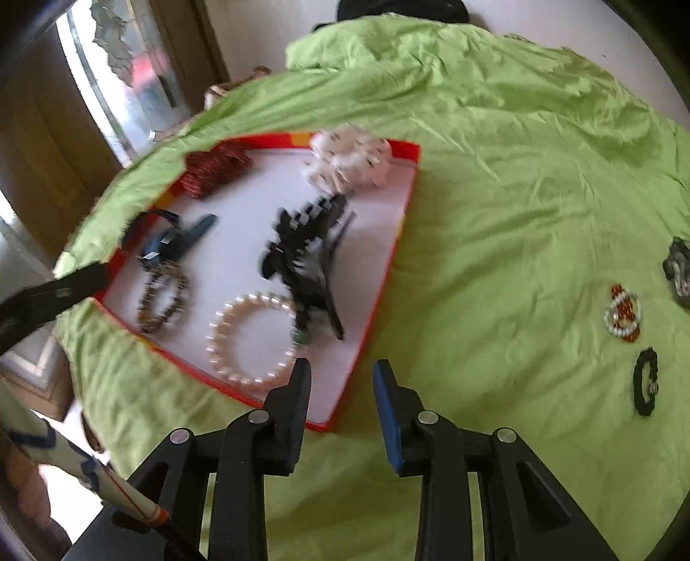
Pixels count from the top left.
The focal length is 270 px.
- distance camera to the surface at <246, 293> (centimetres): 18.3
- measured depth of the surface at <343, 171> (centimetres): 19.4
- 3D dist the surface at <314, 399> to the surface at <246, 293> (centimetres): 9.0
- sensor-to-surface at <276, 322> distance (centimetres): 16.8
